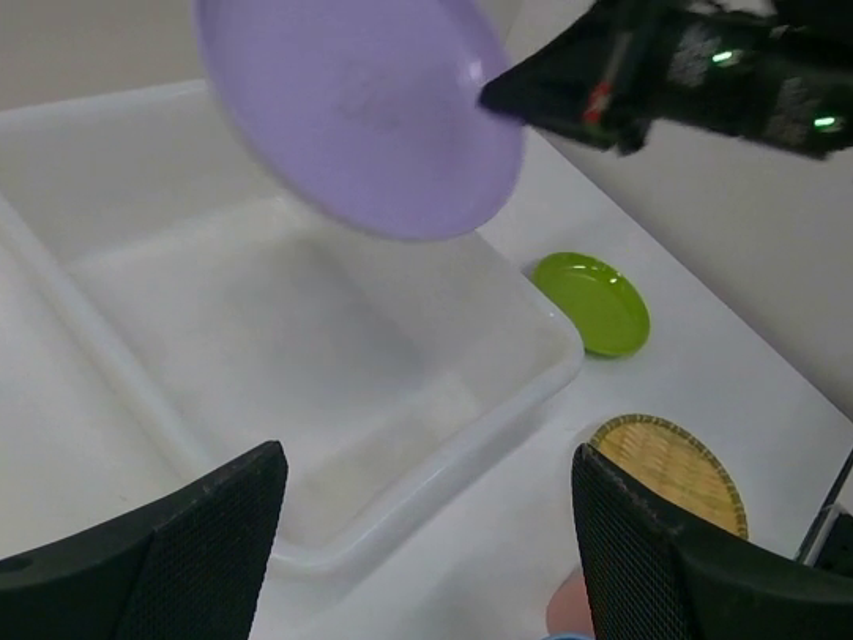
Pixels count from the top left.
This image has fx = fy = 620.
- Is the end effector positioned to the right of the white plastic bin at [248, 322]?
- Yes.
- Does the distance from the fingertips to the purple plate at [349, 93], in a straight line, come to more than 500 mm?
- No.
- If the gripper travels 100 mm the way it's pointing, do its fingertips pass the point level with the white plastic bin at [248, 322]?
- No.
